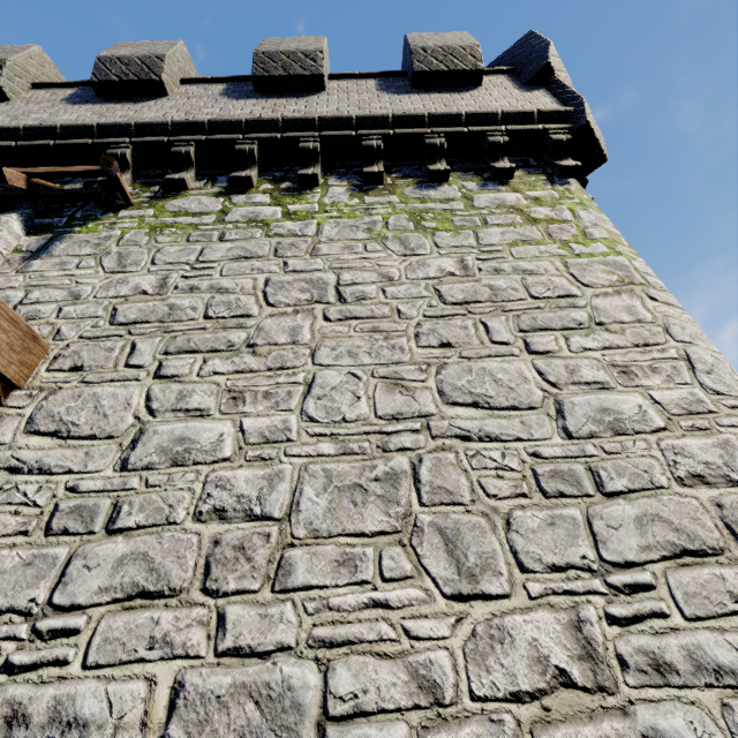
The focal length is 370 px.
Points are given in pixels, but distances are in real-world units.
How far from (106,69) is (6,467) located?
7.83 meters

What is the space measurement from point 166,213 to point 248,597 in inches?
202

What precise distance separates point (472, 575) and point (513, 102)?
7572 mm

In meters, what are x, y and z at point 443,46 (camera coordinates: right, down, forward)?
(1.43, -6.18, 7.07)

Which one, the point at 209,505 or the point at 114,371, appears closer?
the point at 209,505

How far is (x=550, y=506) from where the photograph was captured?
8.57ft

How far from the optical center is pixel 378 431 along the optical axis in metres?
3.01

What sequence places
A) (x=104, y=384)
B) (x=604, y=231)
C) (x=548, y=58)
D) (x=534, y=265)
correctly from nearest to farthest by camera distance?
(x=104, y=384)
(x=534, y=265)
(x=604, y=231)
(x=548, y=58)

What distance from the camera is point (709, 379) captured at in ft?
10.8

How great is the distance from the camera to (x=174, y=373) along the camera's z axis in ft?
11.2

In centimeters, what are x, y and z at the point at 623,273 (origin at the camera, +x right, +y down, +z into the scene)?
(292, -109, 423)

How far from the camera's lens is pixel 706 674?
204 centimetres

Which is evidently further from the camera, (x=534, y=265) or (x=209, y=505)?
(x=534, y=265)

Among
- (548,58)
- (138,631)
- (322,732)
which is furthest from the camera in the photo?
(548,58)

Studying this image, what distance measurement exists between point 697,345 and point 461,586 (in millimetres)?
3293

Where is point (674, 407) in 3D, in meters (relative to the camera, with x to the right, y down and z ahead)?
(2.57, 0.33, 3.11)

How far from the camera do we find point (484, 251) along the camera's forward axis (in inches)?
179

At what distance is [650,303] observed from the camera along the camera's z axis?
3.91 m

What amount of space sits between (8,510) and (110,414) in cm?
89

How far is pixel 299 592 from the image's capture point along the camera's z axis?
2.31 meters

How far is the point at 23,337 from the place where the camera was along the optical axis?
3371 millimetres

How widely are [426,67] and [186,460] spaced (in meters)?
7.93

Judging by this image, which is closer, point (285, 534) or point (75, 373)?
point (285, 534)
